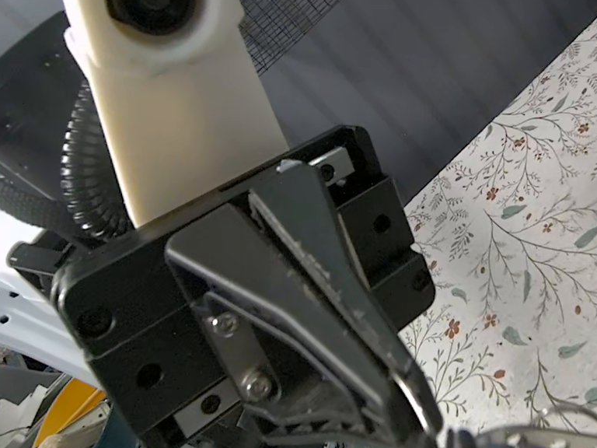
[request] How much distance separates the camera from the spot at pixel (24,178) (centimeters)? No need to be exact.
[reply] It's 23 cm away.
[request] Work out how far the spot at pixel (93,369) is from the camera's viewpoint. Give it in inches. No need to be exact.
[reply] Its depth is about 6 in.
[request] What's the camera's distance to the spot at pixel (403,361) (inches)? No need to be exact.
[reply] It's roughly 4 in from the lens.
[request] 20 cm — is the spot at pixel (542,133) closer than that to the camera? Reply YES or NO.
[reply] NO
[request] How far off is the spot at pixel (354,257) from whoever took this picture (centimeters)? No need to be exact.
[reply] 14 cm from the camera.
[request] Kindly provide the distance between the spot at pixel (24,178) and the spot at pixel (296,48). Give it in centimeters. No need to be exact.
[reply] roughly 51 cm
